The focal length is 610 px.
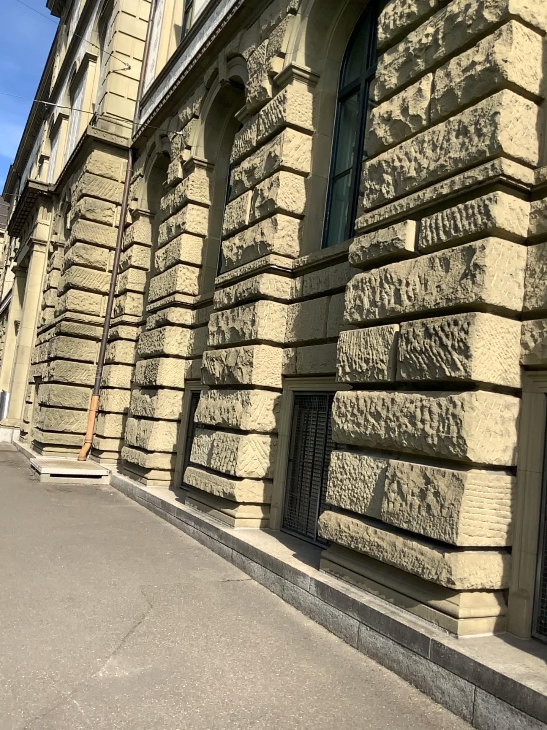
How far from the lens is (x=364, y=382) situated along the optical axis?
480 centimetres

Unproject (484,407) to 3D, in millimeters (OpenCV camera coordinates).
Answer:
(1354, 324, 3875)

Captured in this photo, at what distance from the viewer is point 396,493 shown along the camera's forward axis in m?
4.28

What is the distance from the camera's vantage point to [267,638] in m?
4.09

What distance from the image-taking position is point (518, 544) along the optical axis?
3830 mm

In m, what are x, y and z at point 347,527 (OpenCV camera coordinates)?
(0.59, 1.35, 4.79)

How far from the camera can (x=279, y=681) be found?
352 centimetres

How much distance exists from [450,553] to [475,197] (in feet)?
7.90

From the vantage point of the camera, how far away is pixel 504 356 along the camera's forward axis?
12.9 ft

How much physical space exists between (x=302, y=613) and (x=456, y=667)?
4.55ft

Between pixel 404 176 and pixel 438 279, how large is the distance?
1092 millimetres

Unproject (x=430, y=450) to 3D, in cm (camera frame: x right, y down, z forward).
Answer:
(106, 63, 407)

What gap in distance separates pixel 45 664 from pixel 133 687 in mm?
505

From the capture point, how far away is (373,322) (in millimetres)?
4824

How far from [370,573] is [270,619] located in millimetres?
809

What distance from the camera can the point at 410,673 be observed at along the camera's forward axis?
370 centimetres

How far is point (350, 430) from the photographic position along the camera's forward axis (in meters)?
4.92
